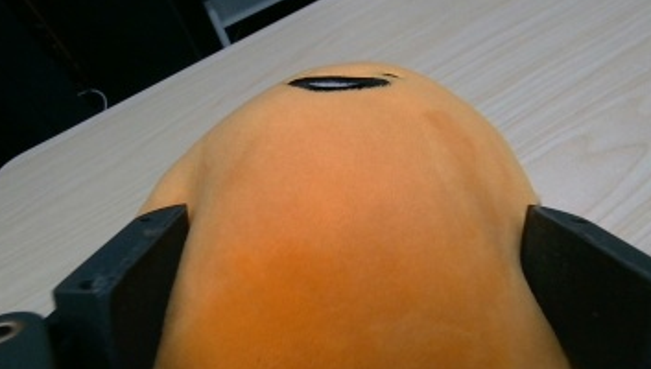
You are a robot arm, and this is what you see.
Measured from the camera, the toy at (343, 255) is 7.1 centimeters away.
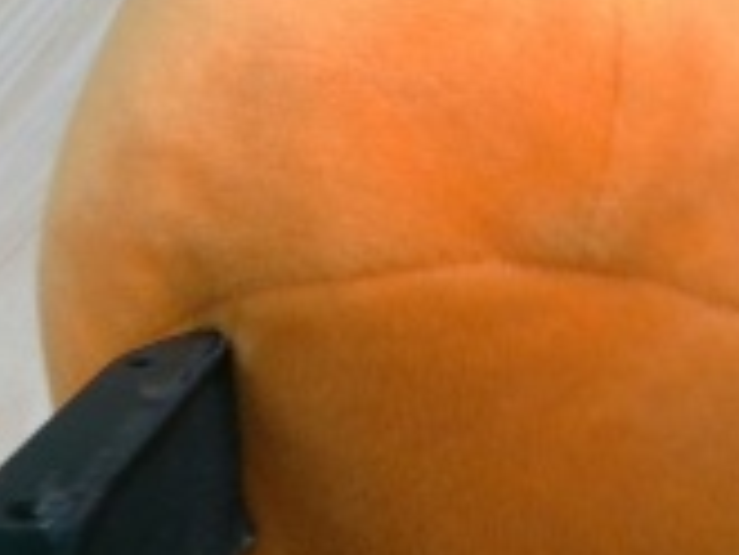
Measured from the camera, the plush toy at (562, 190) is 7.9 centimeters away.
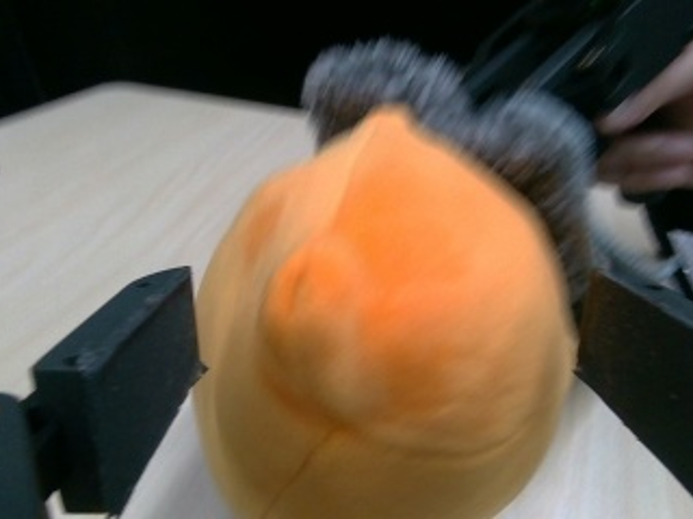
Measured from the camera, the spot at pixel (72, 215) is 33.4 centimeters away.
